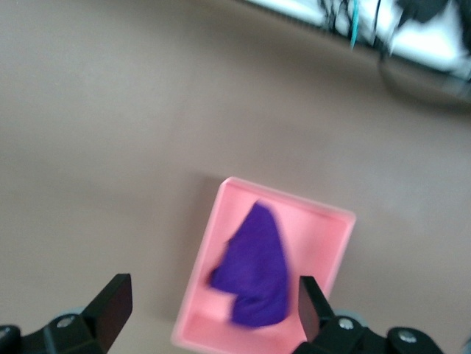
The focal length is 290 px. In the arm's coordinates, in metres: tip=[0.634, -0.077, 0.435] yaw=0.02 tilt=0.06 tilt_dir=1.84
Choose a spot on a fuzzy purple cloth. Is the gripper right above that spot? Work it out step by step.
Fuzzy purple cloth: at (252, 271)
Where the gripper would land: (233, 195)
Offset right in the image ≈ 0.038 m
Offset up in the image ≈ -0.148 m
Image right, in the arm's axes = (cos(yaw), sin(yaw)) = (cos(0.02), sin(0.02)) = (1.000, 0.020)
Image up, in the arm's axes = (-sin(yaw), cos(yaw)) = (-0.020, 1.000)
Move = offset right × image right + offset up × image up = 0.038 × (1.000, 0.020) + (-0.148) × (-0.020, 1.000) = (0.041, -0.147) m
Target = tip + move = (0.634, -0.077) + (0.041, -0.147) = (0.675, -0.224) m
Distance to move = √(0.041² + (-0.147)²) = 0.153 m
Lined up (within 0.02 m)? 0.153 ≥ 0.02, so no
